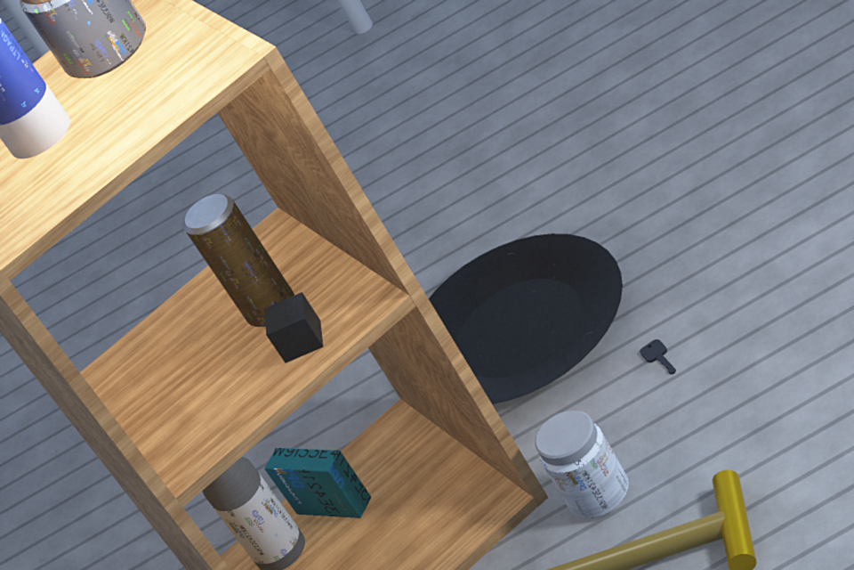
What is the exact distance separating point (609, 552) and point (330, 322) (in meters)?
0.35

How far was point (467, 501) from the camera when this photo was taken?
2247 millimetres

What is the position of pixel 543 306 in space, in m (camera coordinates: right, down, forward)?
(0.130, 0.024, 2.431)

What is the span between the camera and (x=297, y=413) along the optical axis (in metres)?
2.49

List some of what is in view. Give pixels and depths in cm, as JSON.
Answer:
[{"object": "bottle", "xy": [255, 517], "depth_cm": 224.6}, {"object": "jar", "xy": [581, 464], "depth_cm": 211.9}]

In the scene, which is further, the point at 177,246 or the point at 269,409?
the point at 177,246

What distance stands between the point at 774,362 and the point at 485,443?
0.30 m

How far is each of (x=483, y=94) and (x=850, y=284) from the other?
692 mm

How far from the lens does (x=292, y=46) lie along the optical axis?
3081 millimetres

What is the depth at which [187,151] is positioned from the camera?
3000 mm

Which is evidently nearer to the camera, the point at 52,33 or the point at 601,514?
the point at 52,33

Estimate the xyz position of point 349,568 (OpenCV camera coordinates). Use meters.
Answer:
(-0.080, 0.292, 2.252)

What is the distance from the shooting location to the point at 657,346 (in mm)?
2306

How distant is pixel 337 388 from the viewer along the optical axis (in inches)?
98.09

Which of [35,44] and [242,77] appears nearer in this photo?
[242,77]

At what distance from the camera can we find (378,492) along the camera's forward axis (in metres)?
2.32

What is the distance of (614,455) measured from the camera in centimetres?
215.8

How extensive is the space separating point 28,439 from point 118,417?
2.028ft
